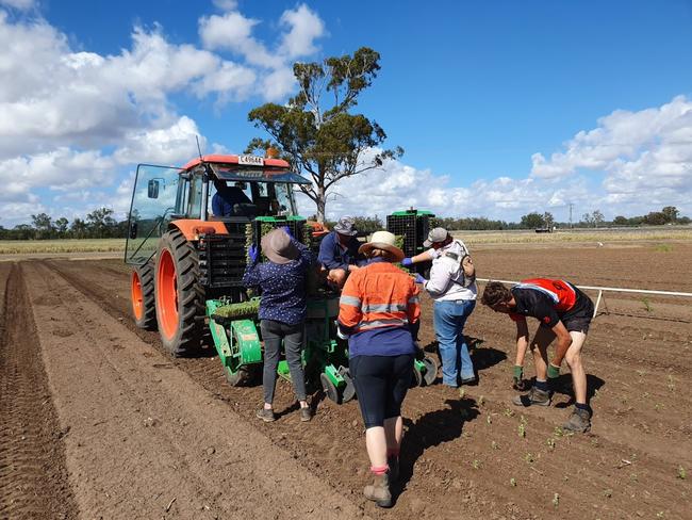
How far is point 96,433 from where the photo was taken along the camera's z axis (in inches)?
162

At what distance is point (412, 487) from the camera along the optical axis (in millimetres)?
3223

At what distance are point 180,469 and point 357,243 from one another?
8.80 feet

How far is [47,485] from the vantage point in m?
3.29

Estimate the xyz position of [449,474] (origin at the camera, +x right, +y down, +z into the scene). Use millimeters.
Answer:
(700, 1446, 3346)

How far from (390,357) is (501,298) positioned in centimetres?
160

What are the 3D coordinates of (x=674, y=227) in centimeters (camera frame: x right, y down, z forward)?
(4545, -449, 6869)

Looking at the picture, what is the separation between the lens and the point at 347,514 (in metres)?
2.92

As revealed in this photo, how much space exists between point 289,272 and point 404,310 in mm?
1372

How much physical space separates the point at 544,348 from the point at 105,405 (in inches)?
164

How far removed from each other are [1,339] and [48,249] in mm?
42391

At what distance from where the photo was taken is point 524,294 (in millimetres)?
4250

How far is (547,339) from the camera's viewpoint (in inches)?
177

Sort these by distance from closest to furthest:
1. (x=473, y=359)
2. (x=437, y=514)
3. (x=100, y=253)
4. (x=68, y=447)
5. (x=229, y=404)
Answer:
(x=437, y=514), (x=68, y=447), (x=229, y=404), (x=473, y=359), (x=100, y=253)

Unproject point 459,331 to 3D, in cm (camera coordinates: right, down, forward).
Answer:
(118, 74, 514)

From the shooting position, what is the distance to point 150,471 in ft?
11.4

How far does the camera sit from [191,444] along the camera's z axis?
388 cm

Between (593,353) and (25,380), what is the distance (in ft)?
22.2

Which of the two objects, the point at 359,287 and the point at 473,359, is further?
the point at 473,359

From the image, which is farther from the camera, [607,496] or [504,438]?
[504,438]

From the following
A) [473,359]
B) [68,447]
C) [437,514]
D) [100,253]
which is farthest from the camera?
[100,253]

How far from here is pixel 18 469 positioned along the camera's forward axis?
352 cm

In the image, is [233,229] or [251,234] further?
[233,229]
